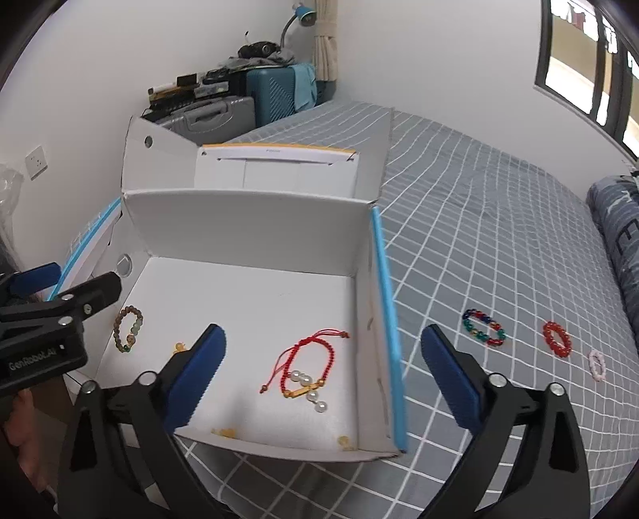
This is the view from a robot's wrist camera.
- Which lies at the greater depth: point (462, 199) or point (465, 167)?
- point (465, 167)
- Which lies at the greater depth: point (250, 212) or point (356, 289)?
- point (356, 289)
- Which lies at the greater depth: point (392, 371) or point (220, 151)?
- point (220, 151)
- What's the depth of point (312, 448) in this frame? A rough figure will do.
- 184 millimetres
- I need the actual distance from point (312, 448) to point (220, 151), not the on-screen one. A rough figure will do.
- 530 millimetres
